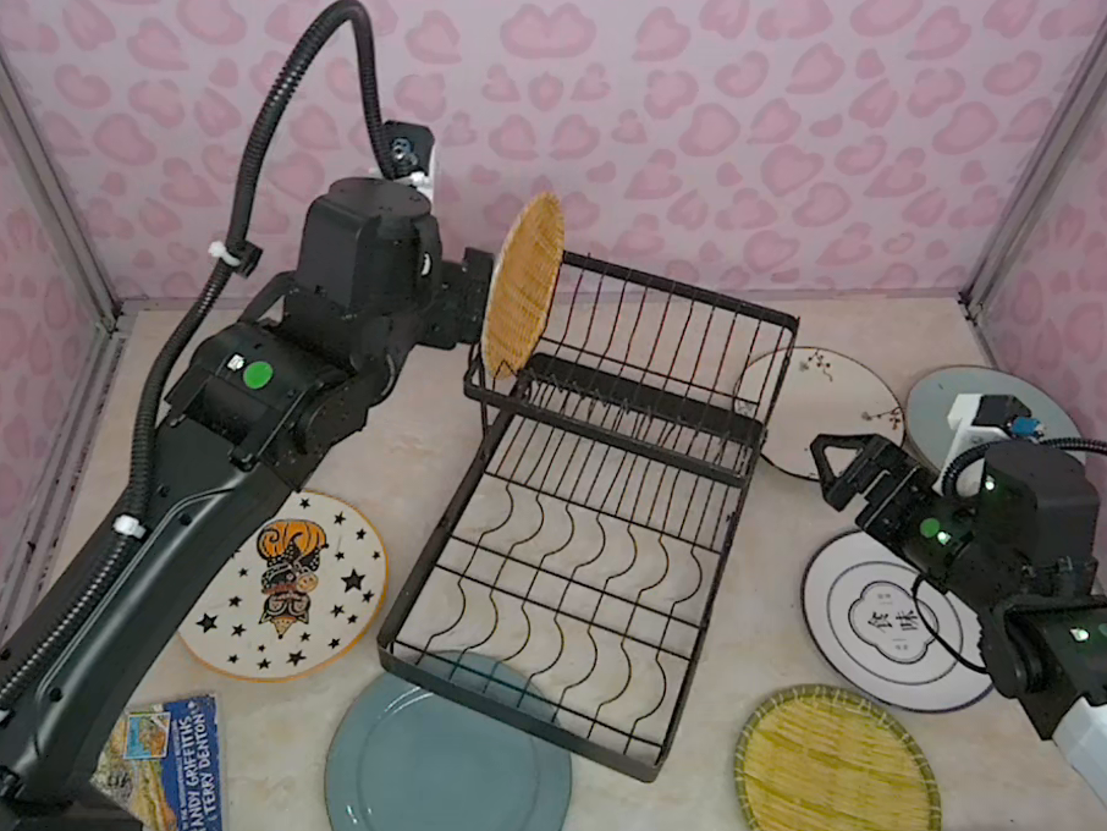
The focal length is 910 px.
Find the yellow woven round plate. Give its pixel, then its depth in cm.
(841, 793), 82.3 cm
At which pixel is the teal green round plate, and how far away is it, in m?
(471, 814), 0.814 m
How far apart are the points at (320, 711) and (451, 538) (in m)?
0.214
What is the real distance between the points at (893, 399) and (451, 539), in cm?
55.8
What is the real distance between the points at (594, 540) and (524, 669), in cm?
15.7
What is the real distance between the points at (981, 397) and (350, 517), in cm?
62.5
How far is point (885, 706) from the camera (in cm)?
86.4
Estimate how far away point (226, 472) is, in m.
0.443
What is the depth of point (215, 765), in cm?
82.2
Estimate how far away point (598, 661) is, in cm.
88.7
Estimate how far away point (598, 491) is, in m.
1.010
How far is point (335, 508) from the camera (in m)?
1.003
